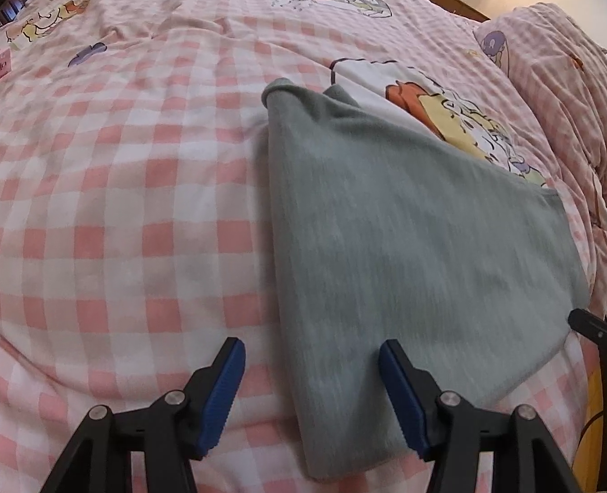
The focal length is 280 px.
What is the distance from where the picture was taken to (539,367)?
0.13 m

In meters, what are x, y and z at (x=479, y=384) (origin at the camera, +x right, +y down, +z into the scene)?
(0.098, 0.074, 0.116)

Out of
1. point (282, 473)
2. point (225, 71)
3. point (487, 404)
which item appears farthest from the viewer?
point (225, 71)

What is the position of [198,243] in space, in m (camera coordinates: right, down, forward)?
(-0.047, -0.002, 0.119)

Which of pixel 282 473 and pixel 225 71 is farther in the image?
pixel 225 71

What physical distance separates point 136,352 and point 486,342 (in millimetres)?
187

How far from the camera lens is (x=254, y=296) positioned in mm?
122

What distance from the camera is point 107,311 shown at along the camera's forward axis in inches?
3.95

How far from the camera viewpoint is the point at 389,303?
0.397 feet

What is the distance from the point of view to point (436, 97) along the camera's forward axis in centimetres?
28.4

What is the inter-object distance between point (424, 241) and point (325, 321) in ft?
0.24

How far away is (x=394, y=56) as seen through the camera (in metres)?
0.31

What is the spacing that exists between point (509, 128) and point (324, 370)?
0.49 metres

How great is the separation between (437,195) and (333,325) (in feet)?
0.34

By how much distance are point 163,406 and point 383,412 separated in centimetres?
8.9

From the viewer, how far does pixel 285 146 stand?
127mm

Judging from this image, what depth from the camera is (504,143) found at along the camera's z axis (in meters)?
0.29

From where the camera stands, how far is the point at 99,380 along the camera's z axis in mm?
90

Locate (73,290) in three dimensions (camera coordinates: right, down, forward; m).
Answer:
(-0.109, 0.017, 0.096)

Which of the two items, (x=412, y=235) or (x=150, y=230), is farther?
(x=412, y=235)

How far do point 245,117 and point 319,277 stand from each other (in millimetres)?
113

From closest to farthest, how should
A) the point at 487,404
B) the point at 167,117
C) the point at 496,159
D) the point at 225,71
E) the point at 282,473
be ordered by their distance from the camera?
1. the point at 282,473
2. the point at 487,404
3. the point at 167,117
4. the point at 225,71
5. the point at 496,159
